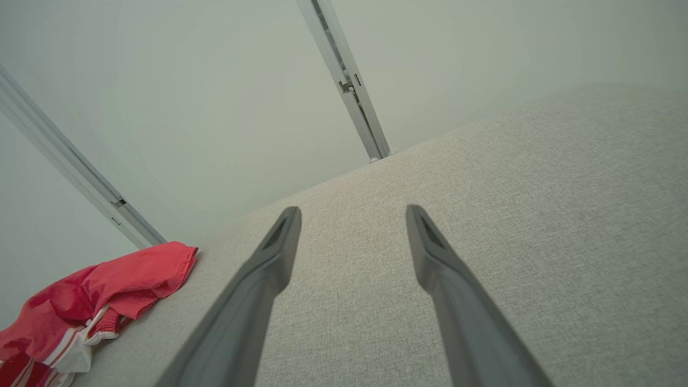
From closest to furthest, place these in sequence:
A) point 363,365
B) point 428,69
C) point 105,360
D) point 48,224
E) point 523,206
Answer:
point 363,365
point 523,206
point 105,360
point 428,69
point 48,224

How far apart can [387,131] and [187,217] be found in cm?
87.3

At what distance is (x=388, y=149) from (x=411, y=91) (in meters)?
0.189

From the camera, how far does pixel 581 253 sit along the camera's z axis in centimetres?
20.4

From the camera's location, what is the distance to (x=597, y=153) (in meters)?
0.277

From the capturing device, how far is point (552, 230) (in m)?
0.229

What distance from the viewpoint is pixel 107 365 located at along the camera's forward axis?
0.363 meters

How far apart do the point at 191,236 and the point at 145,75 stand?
2.105ft

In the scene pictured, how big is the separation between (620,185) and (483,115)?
60.7 cm

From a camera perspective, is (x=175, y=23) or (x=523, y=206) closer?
(x=523, y=206)

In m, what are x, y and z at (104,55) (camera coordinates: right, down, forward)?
(-0.765, -0.441, 0.810)

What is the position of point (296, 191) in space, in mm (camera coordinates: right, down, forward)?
(-173, -7, 976)

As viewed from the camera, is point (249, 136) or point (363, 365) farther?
point (249, 136)

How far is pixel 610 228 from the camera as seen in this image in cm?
20.7

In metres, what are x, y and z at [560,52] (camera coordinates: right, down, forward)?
(0.569, -0.368, 0.669)

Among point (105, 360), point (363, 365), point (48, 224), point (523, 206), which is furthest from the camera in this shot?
point (48, 224)

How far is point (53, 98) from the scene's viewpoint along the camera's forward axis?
2.936 ft

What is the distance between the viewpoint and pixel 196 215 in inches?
42.66

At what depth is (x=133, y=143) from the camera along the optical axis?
0.951 meters

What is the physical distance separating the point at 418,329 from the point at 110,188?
1301mm

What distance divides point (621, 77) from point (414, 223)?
0.969 meters

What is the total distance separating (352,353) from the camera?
8.86 inches

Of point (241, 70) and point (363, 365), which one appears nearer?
point (363, 365)
